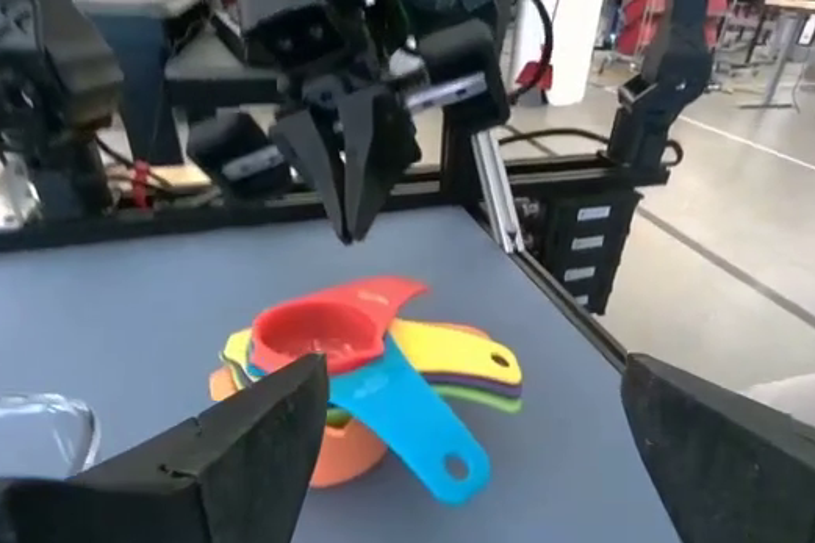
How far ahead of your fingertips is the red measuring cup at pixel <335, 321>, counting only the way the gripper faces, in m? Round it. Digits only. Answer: 0.14
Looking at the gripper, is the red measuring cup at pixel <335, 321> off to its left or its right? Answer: left
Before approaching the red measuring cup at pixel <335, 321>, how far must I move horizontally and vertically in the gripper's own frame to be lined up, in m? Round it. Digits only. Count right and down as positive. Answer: [-0.06, 0.05]
